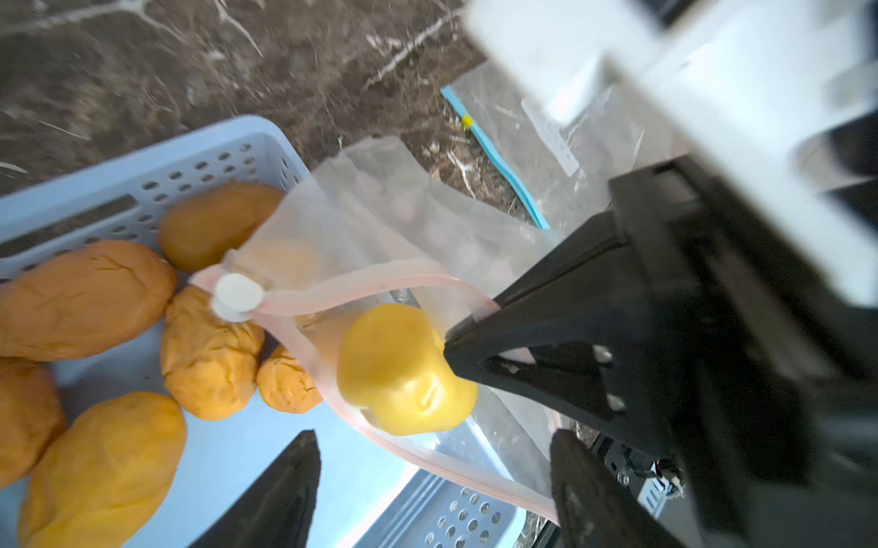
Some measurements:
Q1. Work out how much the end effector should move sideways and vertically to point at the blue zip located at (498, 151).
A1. 3.3 in right and 1.5 in up to line up with the blue zip located at (498, 151).

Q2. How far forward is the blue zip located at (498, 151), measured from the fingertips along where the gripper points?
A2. 14.5 in along the approach axis.

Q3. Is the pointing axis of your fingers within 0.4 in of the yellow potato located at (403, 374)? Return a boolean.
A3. false

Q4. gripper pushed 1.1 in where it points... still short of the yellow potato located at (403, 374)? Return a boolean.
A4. true

